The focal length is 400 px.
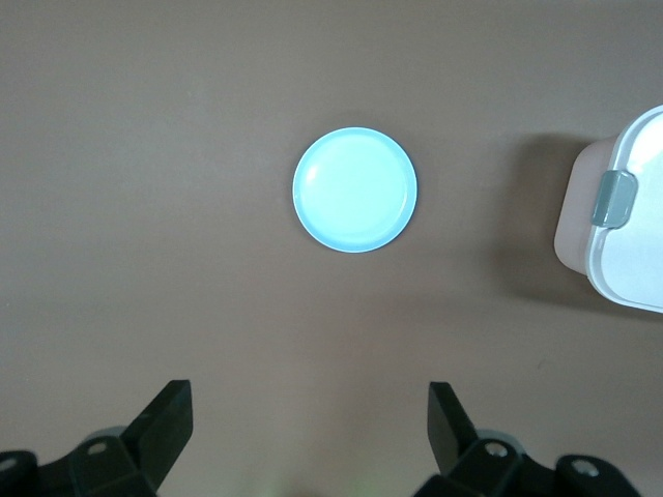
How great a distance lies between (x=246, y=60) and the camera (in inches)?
23.55

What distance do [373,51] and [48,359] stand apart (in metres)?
0.73

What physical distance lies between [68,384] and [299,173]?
21.13 inches

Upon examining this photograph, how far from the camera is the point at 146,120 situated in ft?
2.02

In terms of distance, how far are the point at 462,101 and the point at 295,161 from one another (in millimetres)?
266

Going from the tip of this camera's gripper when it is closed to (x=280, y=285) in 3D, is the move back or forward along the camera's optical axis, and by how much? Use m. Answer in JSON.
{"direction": "forward", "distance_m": 0.482}

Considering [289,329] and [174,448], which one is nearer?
[174,448]

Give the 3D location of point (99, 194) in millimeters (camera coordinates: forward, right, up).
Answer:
(633, -373, 94)

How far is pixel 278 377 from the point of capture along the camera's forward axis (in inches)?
26.34

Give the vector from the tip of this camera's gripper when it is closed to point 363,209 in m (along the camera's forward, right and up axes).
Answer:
(0.454, 0.054, 0.129)

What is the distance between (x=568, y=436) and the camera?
669 millimetres

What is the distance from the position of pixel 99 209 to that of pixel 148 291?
151 millimetres

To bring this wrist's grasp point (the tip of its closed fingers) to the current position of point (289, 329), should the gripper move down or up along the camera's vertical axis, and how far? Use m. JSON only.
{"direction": "down", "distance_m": 0.063}

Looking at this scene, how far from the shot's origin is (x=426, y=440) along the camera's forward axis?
0.68m

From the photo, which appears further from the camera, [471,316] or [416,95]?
[471,316]

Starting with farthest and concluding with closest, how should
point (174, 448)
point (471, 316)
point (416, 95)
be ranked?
point (471, 316), point (416, 95), point (174, 448)

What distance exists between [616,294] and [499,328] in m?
0.20

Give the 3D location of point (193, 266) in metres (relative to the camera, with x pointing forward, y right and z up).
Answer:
(0.646, -0.228, -0.022)

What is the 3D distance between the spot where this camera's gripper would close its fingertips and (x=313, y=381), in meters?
0.53

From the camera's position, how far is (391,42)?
589mm

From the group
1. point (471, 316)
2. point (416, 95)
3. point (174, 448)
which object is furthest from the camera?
point (471, 316)

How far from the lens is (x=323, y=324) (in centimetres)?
65.4

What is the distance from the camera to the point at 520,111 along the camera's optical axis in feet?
1.96

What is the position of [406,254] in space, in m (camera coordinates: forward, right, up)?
(0.633, 0.113, -0.002)

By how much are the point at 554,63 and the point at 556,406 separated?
542mm

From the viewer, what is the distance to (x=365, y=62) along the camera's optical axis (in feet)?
1.95

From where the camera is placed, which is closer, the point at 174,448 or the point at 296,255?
the point at 174,448
